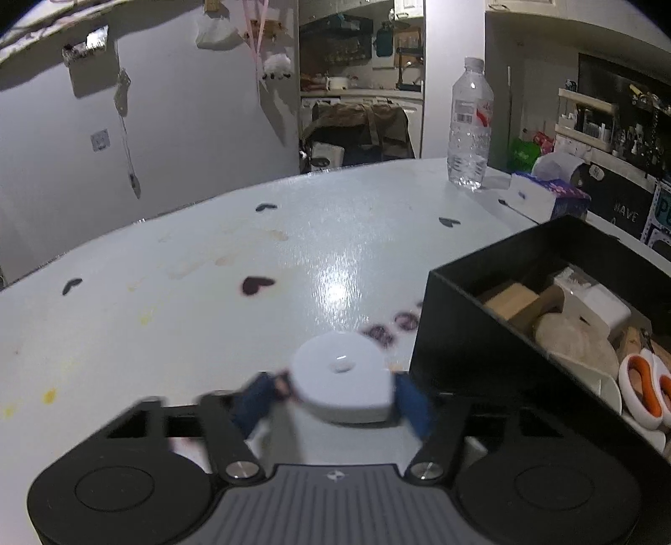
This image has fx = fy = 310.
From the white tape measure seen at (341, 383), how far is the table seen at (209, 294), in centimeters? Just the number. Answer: 14
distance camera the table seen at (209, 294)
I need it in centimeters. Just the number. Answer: 23
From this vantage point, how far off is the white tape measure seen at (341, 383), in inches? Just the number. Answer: 6
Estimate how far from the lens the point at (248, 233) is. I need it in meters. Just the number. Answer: 0.32
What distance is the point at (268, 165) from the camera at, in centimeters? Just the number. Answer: 98
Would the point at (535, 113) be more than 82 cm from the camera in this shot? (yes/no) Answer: yes
